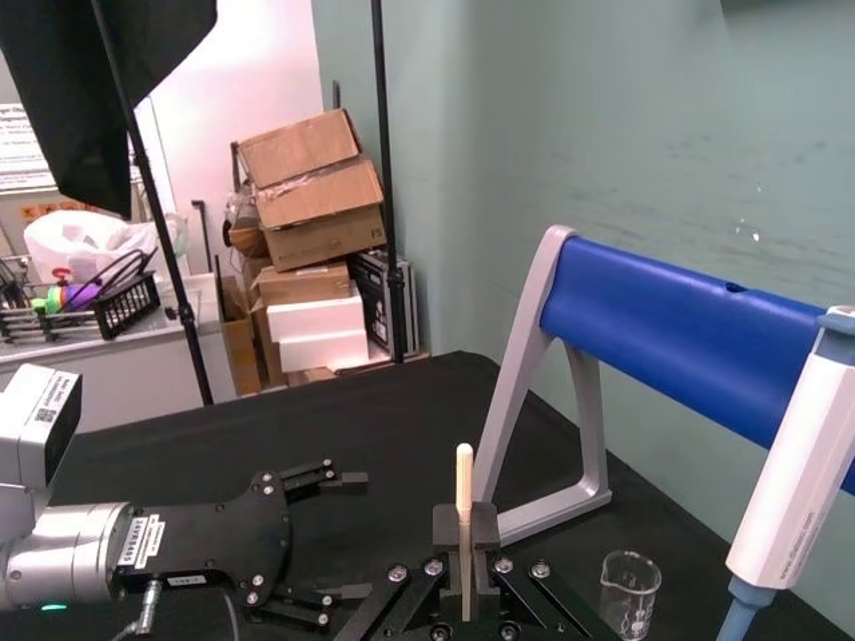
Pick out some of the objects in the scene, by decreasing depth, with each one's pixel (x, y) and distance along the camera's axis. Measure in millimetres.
- cardboard box: [275, 375], 2125 mm
- cardboard box: [237, 326], 2074 mm
- cardboard box: [322, 239], 1749 mm
- white box: [349, 349], 1737 mm
- cardboard box: [331, 281], 1719 mm
- cardboard box: [318, 374], 1694 mm
- white box: [294, 321], 1682 mm
- cardboard box: [354, 183], 1680 mm
- cardboard box: [270, 158], 1625 mm
- white plastic bag: [84, 243], 1238 mm
- black plastic basket: [116, 310], 1107 mm
- glass beaker: [631, 581], 390 mm
- white pipette: [811, 454], 203 mm

